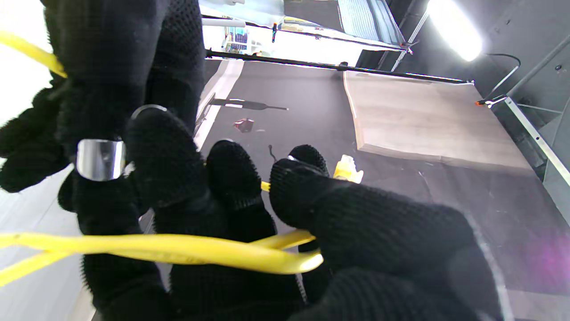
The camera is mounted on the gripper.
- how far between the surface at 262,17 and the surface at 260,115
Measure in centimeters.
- Looks like 103.3 cm.
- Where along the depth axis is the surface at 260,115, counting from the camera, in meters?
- 0.773 m from the camera.
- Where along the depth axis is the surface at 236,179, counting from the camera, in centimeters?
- Looks like 9.6 cm.
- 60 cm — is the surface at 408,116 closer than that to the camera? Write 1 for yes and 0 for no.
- 0
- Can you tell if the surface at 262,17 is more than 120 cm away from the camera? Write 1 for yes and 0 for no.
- 1
